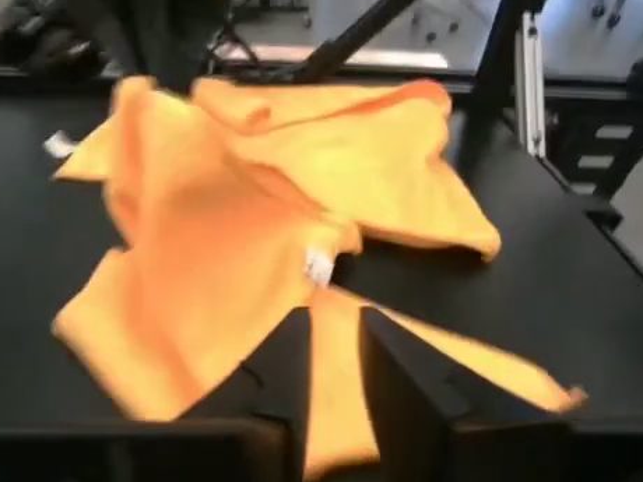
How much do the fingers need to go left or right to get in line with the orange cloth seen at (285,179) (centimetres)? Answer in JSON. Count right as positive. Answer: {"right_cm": -1.8}
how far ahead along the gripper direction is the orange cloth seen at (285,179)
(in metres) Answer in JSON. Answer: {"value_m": 0.260}
